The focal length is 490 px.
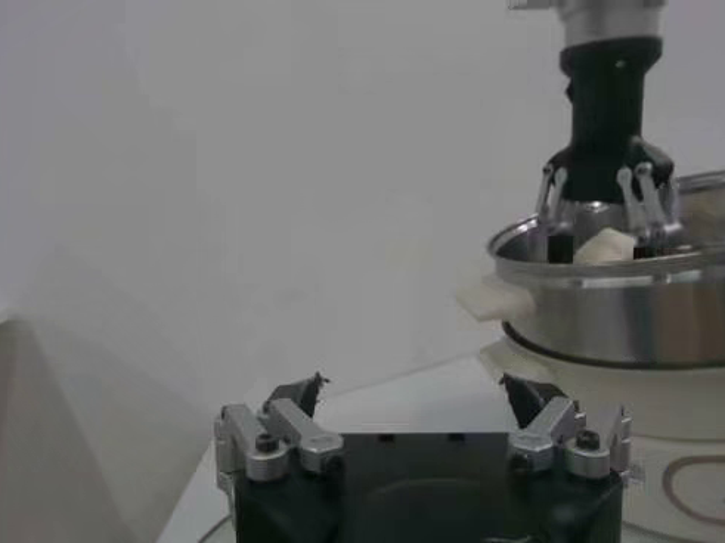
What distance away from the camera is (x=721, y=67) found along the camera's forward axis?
25.87 inches

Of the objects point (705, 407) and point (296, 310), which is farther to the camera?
point (296, 310)

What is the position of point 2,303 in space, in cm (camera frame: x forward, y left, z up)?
(70.2, 50.5, -4.5)

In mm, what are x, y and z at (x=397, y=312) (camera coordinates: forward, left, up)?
(728, -54, -61)

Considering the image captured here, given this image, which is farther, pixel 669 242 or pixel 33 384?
pixel 33 384

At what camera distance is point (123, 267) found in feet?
2.292

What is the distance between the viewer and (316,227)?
697 millimetres

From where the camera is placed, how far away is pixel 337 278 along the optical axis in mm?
714

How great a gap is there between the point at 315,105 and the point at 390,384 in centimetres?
41.6

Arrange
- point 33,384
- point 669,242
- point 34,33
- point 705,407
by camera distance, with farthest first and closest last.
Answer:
point 33,384 → point 34,33 → point 669,242 → point 705,407

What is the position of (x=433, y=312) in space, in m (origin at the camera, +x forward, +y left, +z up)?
(0.729, -0.108, -0.061)

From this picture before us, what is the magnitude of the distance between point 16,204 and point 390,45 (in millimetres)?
547

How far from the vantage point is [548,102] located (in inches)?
26.23

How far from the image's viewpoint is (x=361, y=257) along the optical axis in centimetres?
70.8

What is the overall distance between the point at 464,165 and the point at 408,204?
9.6cm

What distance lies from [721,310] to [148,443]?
76.9 cm

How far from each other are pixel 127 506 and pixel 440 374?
54.1 cm

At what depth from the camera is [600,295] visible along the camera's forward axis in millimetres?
285

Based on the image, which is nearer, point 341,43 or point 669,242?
point 669,242

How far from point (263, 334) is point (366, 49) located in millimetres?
426

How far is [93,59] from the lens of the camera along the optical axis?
63.9 centimetres

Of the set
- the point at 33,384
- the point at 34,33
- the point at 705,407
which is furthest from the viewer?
the point at 33,384

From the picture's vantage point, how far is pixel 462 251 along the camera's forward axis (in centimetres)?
71.0
